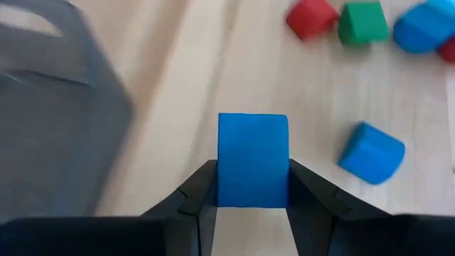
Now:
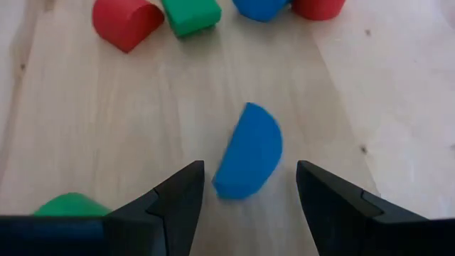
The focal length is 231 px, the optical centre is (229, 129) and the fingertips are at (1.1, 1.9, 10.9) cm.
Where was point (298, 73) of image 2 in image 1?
[424, 100]
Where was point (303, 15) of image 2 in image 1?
[444, 57]
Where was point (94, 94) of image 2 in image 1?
[275, 64]
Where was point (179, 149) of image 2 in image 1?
[327, 121]
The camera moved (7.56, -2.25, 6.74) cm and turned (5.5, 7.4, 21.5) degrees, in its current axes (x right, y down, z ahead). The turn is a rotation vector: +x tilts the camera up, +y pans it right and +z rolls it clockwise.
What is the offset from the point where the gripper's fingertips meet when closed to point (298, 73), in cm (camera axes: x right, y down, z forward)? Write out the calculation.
Same point in image 1: (424, 100)
Lens distortion: small
With the camera's turn undone = (424, 100) rotated by (-5.5, -7.4, -21.5) degrees = (358, 67)
Shift in x = 358 - 298 = 60 px
Pixels from centre = 358 - 229 = 129 px
Depth = (focal length · move right - pixels from centre · move ahead) / shift = (231 · 7.56 - 129 · 6.74) / 60 = (1746.36 - 869.46) / 60 = 876.9 / 60 = 14.6 cm
Right of the camera = (x - centre x) · depth / focal length = (298 - 229) · 14.6 / 231 = 4.4 cm
Down from the camera = (y - centre y) · depth / focal length = (73 - 129) · 14.6 / 231 = -3.5 cm
Offset = (right, down, depth) - fingertips = (4.4, -3.5, 14.6) - (1.1, 1.9, 10.9) = (3.3, -5.4, 3.7) cm
Between the fingers? no
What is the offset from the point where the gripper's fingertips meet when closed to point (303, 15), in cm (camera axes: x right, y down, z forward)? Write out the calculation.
Same point in image 1: (444, 57)
Lens distortion: small
With the camera's turn undone = (444, 57) rotated by (-5.5, -7.4, -21.5) degrees = (357, 27)
Shift in x = 357 - 303 = 54 px
Pixels from centre = 357 - 229 = 128 px
Depth = (focal length · move right - pixels from centre · move ahead) / shift = (231 · 7.56 - 128 · 6.74) / 54 = (1746.36 - 862.72) / 54 = 883.64 / 54 = 16.4 cm
Right of the camera = (x - centre x) · depth / focal length = (303 - 229) · 16.4 / 231 = 5.3 cm
Down from the camera = (y - centre y) · depth / focal length = (15 - 129) · 16.4 / 231 = -8.1 cm
Offset = (right, down, depth) - fingertips = (5.3, -8.1, 16.4) - (1.1, 1.9, 10.9) = (4.2, -10.0, 5.5) cm
Between the fingers? no
